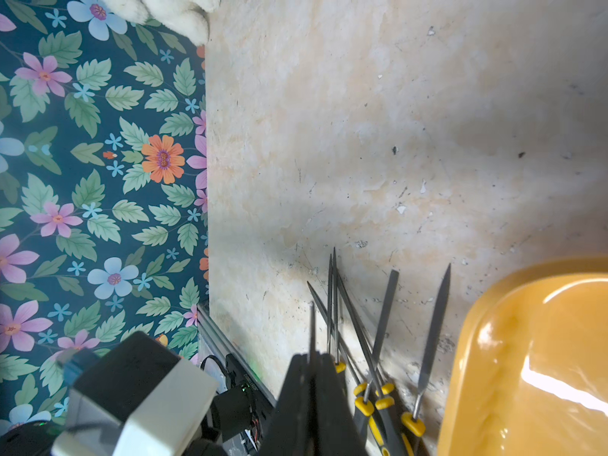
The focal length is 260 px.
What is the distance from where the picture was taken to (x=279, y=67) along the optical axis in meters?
0.333

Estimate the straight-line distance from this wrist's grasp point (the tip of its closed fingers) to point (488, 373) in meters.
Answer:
0.114

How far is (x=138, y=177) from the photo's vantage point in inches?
21.88

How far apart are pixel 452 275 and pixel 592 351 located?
0.072 m

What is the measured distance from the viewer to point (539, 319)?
0.484 ft

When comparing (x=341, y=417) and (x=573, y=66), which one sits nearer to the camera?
(x=341, y=417)

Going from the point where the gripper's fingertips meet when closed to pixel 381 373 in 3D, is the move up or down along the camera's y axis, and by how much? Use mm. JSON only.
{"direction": "down", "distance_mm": 78}

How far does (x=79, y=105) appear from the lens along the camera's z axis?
0.478 metres

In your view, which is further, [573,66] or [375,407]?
[375,407]

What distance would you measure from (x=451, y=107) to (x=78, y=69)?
0.631m

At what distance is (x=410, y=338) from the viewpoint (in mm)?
216

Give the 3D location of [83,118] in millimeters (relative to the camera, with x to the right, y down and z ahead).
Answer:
(-425, -197, 484)

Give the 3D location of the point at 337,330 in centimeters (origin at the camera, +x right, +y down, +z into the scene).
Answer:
(3.6, 10.1, 27.5)

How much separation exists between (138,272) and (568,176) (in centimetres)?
69.8

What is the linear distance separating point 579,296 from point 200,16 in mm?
643

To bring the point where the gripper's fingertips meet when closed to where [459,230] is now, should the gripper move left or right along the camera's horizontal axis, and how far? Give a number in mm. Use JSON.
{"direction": "right", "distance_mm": 109}

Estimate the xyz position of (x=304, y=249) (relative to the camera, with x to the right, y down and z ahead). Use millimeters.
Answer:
(1, 25, 317)

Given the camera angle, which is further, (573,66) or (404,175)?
(404,175)

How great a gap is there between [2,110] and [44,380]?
475 millimetres

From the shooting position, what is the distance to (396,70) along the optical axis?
0.208 meters

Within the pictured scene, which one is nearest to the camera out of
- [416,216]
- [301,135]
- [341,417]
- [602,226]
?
[341,417]

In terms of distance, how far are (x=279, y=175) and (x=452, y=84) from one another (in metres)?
0.221

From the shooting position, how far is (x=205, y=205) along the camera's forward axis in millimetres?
657

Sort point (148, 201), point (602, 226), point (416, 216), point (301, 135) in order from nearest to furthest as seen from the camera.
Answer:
point (602, 226) → point (416, 216) → point (301, 135) → point (148, 201)

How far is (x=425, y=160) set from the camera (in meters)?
0.195

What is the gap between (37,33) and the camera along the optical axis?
429 millimetres

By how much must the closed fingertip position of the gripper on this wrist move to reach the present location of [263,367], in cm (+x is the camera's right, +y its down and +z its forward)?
(-6.4, 16.0, 31.9)
